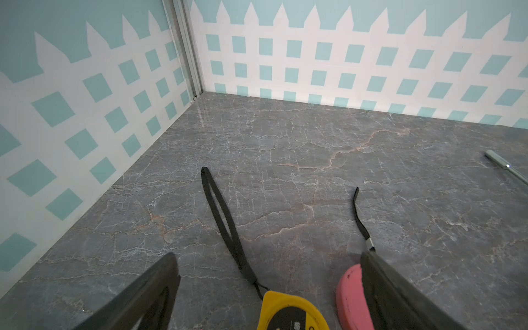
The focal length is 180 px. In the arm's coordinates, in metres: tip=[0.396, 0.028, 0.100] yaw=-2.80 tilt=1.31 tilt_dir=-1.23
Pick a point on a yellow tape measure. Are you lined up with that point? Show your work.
Yellow tape measure: pixel (288, 312)
Going straight down, the gripper lands at: (266, 302)
Error right in the picture: about 0.016 m
Error up in the picture: about -0.007 m
Picture right, in the arm's axes = (cos(yaw), sin(yaw)) = (cos(-2.80), sin(-2.80)) = (-0.942, -0.335)
Picture up, in the arm's axes = (-sin(yaw), cos(yaw)) = (0.335, -0.942)
Move = error right * picture right + error up * picture up = 0.016 * (-0.942, -0.335) + (-0.007) * (0.335, -0.942) = (-0.017, 0.001) m
Goal = tip + move = (0.396, 0.028) + (-0.017, 0.001) = (0.379, 0.029) m
Distance to move = sqrt((-0.017)^2 + 0.001^2) = 0.017 m
Lined up (within 0.02 m)? 0.017 < 0.02, so yes
